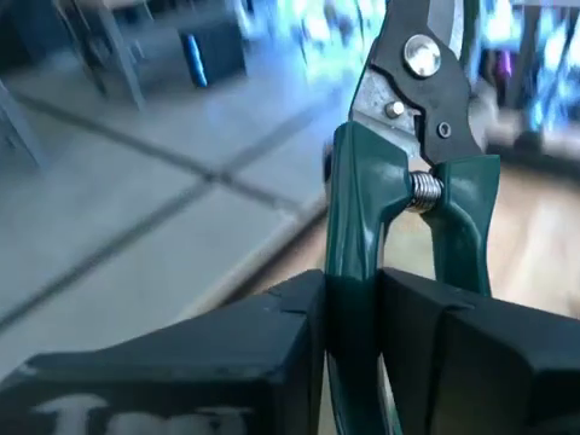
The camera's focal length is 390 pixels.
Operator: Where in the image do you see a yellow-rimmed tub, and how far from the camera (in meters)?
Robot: The camera can't see the yellow-rimmed tub from here.
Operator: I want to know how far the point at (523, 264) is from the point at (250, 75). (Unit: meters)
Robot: It's about 3.533 meters.
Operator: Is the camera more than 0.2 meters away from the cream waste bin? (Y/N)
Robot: I don't see a cream waste bin.
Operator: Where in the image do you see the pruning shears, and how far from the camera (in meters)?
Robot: (410, 157), 0.105 meters
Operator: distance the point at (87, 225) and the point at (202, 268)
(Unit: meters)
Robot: It's about 0.822 meters.
